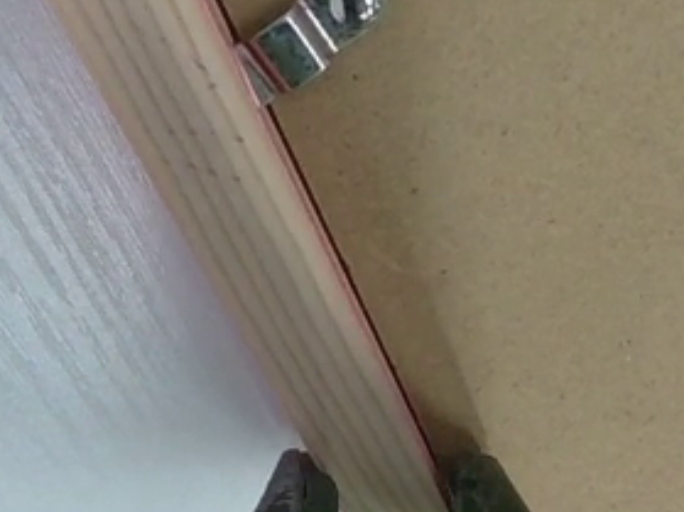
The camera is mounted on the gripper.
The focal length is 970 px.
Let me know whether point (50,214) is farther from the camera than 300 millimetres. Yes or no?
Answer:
No
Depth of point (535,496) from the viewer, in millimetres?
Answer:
About 155 millimetres
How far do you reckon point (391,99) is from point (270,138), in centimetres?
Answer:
About 1.5 centimetres
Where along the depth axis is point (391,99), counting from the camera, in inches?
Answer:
About 4.7 inches
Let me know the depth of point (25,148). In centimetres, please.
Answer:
About 12.2 centimetres
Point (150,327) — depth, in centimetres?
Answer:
About 13.6 centimetres
